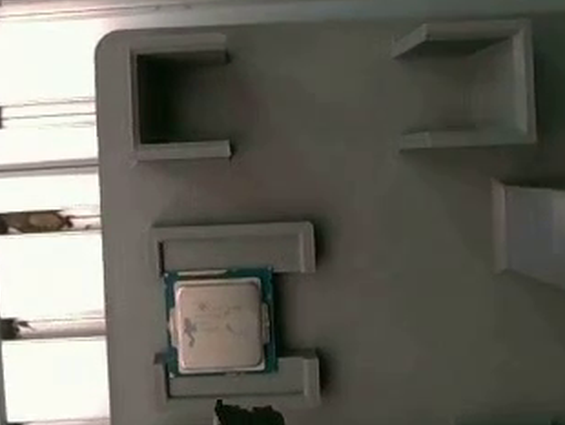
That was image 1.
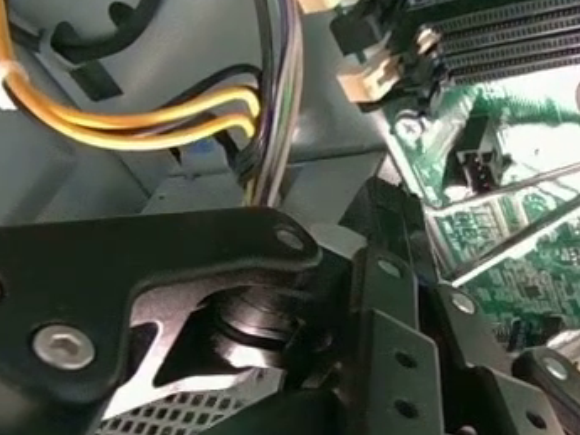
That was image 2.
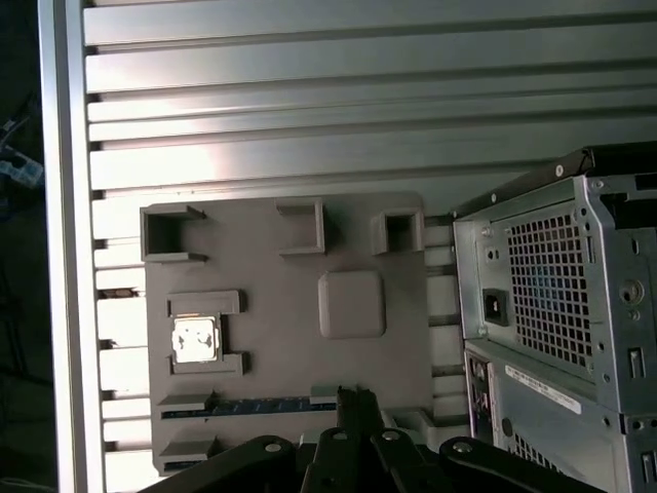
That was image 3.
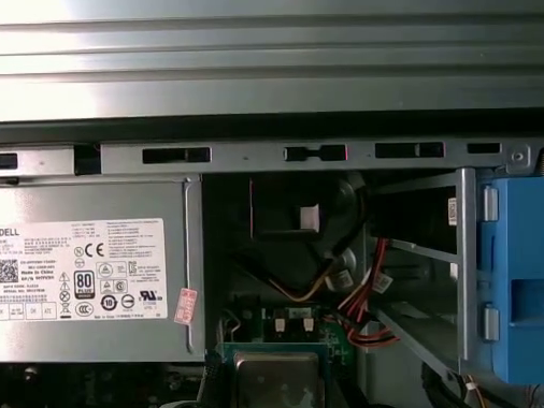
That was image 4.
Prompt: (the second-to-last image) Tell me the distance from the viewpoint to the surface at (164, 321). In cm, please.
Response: 31.2 cm

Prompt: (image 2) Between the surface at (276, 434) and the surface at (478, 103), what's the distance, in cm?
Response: 9.6 cm

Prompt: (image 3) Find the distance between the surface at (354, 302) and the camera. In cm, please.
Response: 17.7 cm

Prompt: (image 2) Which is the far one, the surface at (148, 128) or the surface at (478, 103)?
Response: the surface at (478, 103)

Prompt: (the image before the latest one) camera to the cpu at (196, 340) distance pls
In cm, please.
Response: 30.0 cm

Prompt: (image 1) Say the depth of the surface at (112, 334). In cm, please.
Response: 26.2 cm

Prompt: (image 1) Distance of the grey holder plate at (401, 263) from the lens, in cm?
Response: 26.8 cm

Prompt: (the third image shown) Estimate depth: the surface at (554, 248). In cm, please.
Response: 20.8 cm

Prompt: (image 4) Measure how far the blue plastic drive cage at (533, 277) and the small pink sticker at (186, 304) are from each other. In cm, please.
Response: 13.9 cm

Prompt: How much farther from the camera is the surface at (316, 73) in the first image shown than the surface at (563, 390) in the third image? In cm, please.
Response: 7.5 cm

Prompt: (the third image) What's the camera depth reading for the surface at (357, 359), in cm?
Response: 31.5 cm

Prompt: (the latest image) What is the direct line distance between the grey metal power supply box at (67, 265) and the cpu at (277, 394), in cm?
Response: 10.2 cm

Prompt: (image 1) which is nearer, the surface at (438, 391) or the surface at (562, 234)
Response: the surface at (562, 234)

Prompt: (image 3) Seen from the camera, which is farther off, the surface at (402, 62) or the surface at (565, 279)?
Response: the surface at (402, 62)

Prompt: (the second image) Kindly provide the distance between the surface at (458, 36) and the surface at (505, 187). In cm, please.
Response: 4.2 cm

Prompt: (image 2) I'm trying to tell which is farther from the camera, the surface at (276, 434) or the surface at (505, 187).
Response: the surface at (505, 187)

